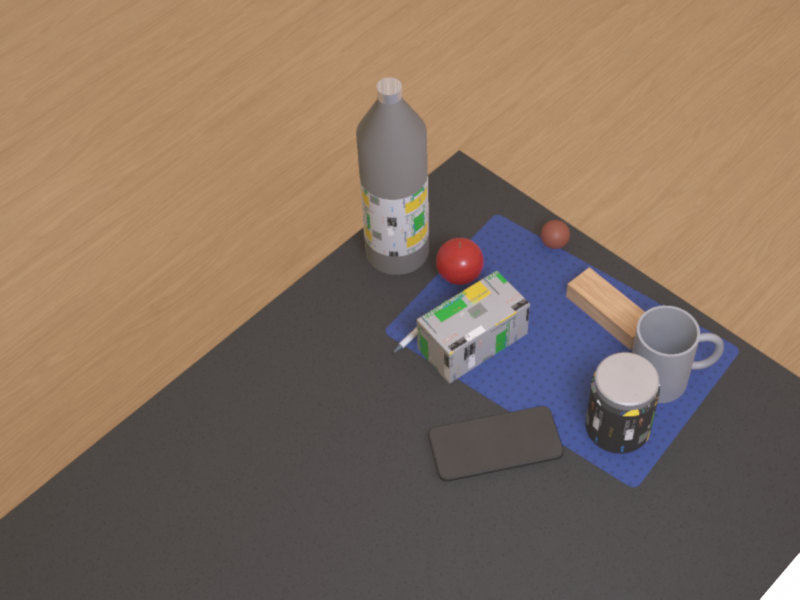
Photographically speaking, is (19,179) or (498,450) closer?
(498,450)

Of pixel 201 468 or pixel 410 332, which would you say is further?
pixel 410 332

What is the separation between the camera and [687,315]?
5.294 feet

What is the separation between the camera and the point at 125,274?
112.66 inches

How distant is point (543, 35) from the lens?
3274 millimetres

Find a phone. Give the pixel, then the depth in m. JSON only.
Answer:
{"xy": [495, 443], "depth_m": 1.624}

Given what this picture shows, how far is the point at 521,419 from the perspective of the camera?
1643 mm

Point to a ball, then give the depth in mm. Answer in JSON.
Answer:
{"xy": [555, 234], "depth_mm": 1784}

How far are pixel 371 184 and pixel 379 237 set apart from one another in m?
0.101

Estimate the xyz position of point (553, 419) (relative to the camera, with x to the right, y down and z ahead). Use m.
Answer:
(0.191, 0.149, 1.643)

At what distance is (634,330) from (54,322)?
150.5 centimetres

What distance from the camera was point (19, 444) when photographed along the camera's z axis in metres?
2.613

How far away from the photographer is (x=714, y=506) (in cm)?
157.4

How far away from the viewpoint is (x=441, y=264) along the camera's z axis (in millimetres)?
1751

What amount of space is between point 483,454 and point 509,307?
0.193m

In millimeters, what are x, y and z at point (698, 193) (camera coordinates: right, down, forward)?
(668, -238, 2951)

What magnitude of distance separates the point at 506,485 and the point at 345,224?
4.620 feet

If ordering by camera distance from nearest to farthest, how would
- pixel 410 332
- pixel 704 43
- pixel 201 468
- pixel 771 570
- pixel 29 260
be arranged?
pixel 771 570, pixel 201 468, pixel 410 332, pixel 29 260, pixel 704 43

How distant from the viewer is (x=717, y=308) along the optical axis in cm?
276.0
